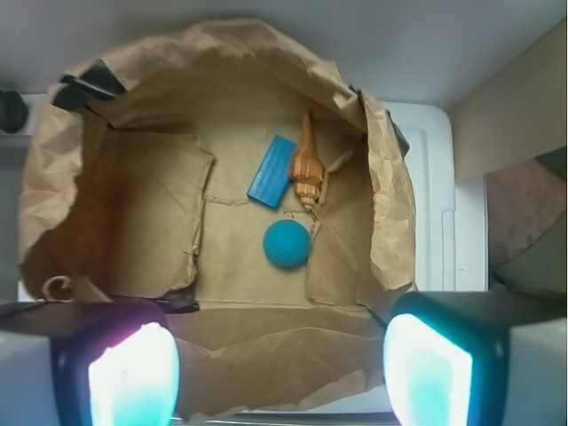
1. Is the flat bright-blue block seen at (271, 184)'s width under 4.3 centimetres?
yes
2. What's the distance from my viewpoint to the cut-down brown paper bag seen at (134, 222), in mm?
268 millimetres
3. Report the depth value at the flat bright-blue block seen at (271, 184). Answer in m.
0.26 metres
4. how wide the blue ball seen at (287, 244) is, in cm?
4 centimetres
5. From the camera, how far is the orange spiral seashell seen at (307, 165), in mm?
249 millimetres
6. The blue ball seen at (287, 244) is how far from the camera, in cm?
24 centimetres
